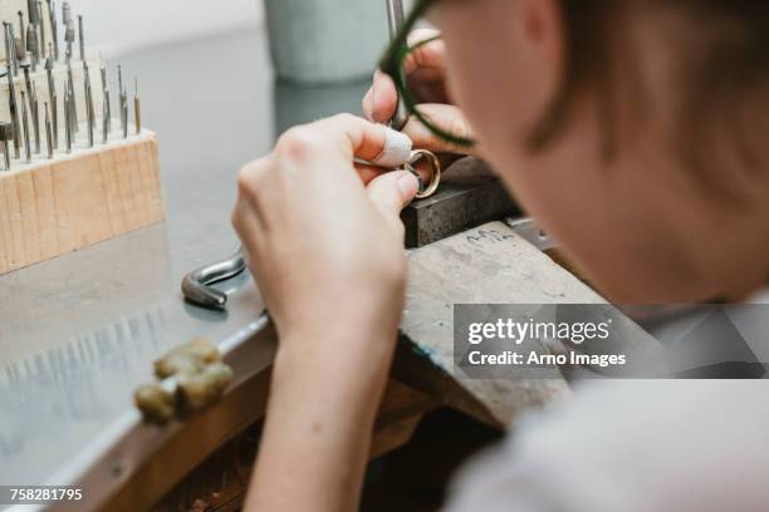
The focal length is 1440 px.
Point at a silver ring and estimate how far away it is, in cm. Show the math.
Position in the image: (432, 176)
Opposite edges: (421, 149), (429, 196)
Apparent size = sqrt((429 - 421)**2 + (196 - 149)**2) = 48 px
Physical size ~ 2.0 cm
Depth = focal length * physical size / apparent size = 1440 * 2.0 / 48 = 60.0 cm
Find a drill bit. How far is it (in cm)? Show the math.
Position in the image: (14, 112)
Opposite edges: (9, 73), (18, 158)
Apparent size = sqrt((18 - 9)**2 + (158 - 73)**2) = 85 px
Physical size ~ 3.5 cm
Depth = focal length * physical size / apparent size = 1440 * 3.5 / 85 = 59.3 cm
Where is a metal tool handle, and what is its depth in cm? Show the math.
Position in the image: (210, 277)
Opposite edges: (189, 300), (243, 256)
Apparent size = sqrt((243 - 189)**2 + (300 - 256)**2) = 70 px
Physical size ~ 2.7 cm
Depth = focal length * physical size / apparent size = 1440 * 2.7 / 70 = 55.5 cm
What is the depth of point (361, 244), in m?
0.514
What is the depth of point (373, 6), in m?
0.807
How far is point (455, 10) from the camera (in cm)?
42.1
